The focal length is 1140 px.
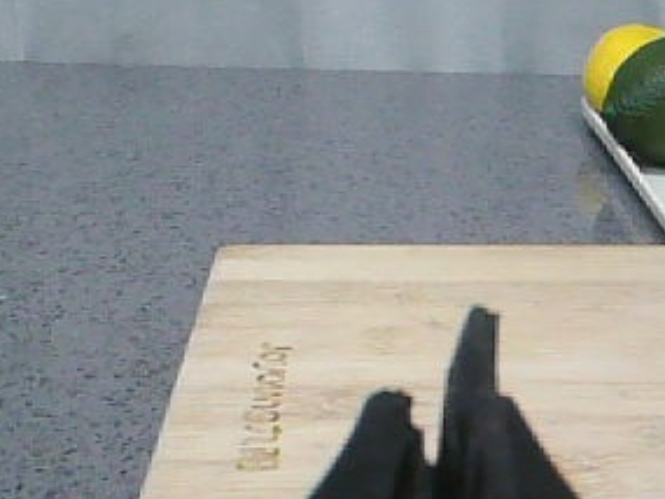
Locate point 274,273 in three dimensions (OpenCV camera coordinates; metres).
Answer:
(-0.020, 0.008, 0.397)

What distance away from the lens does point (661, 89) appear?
1.765 ft

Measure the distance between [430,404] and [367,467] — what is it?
0.207 meters

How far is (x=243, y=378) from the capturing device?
1.064ft

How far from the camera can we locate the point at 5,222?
496 mm

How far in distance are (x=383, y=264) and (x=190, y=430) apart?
0.125 meters

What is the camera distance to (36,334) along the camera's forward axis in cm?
39.3

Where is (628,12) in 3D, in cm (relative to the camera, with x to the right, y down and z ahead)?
(20.4, -16.4, 77.1)

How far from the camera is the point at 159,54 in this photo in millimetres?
780

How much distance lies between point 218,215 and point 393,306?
15.6cm

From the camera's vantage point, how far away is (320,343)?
1.131 feet

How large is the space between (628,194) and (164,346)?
0.830 ft

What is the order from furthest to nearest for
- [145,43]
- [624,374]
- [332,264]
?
[145,43], [332,264], [624,374]

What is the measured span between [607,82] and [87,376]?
0.352 meters

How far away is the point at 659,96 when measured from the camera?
0.538m

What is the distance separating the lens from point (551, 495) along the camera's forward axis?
98 mm

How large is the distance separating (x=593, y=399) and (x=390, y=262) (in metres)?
0.114

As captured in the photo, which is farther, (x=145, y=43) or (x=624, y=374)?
(x=145, y=43)

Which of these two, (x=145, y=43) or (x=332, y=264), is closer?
(x=332, y=264)

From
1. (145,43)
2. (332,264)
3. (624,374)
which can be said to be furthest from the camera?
(145,43)

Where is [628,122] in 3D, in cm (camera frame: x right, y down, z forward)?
(14.6, -6.3, 55.1)

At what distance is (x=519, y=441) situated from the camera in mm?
108

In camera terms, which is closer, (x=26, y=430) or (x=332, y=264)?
(x=26, y=430)
